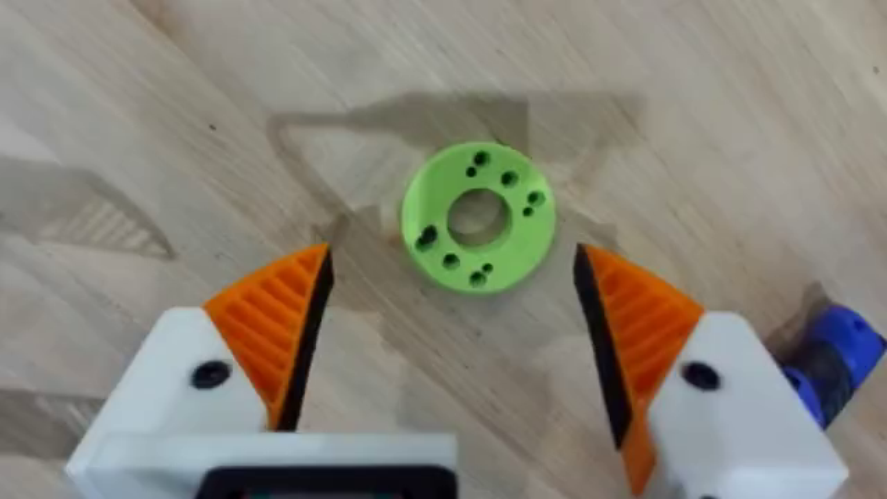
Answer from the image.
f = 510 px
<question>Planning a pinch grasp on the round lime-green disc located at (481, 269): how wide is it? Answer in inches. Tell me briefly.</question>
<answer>The estimated width of the round lime-green disc located at (481, 269) is 3.4 in.</answer>
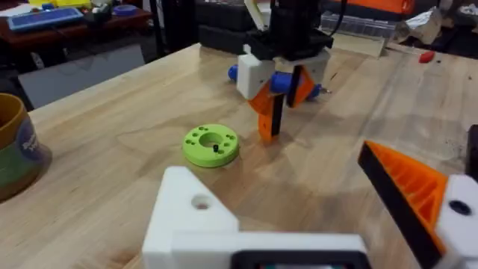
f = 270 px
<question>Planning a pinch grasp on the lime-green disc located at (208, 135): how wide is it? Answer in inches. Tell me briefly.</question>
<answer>The estimated width of the lime-green disc located at (208, 135) is 3.4 in.</answer>
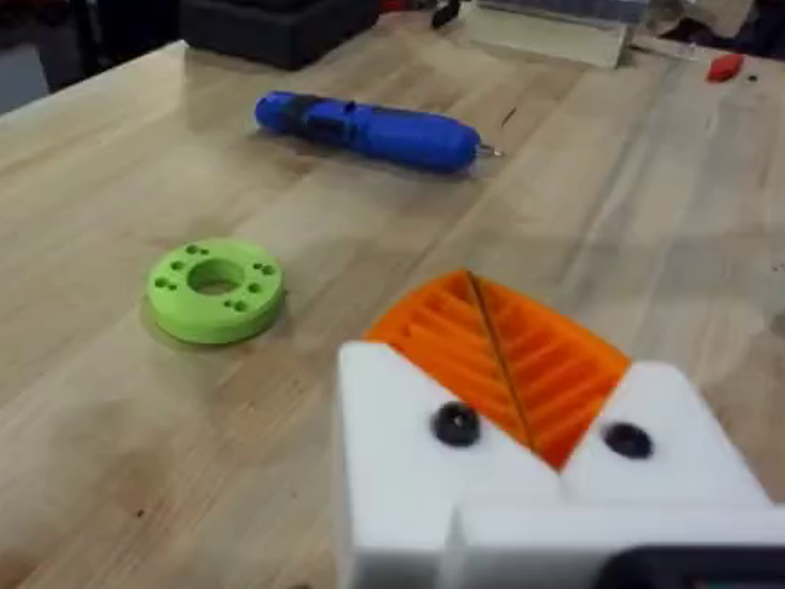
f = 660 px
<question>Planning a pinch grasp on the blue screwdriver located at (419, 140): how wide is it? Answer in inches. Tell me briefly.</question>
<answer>The estimated width of the blue screwdriver located at (419, 140) is 1.7 in.</answer>
